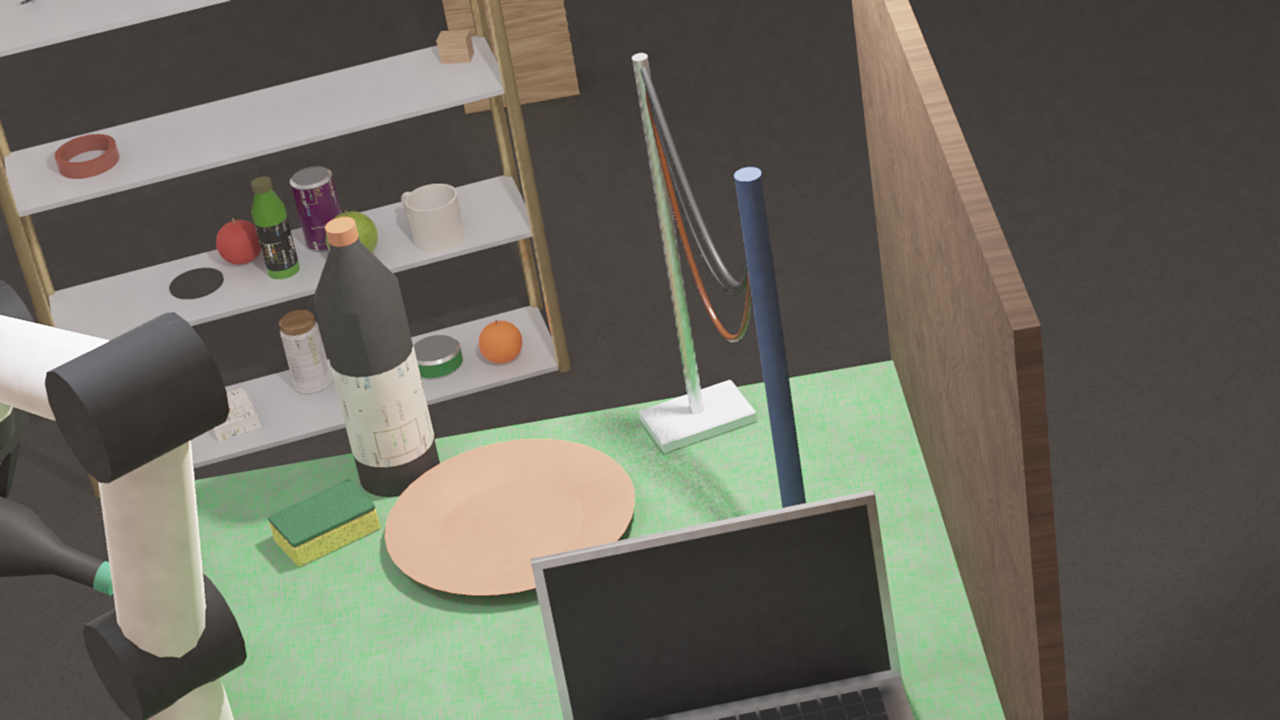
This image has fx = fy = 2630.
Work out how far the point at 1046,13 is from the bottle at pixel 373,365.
roughly 2.63 meters
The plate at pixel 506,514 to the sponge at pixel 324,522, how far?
roughly 0.19 meters
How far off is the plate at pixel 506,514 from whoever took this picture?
roughly 2.72 meters
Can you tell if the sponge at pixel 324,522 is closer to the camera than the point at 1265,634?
yes
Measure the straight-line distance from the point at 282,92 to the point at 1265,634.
roughly 1.68 meters
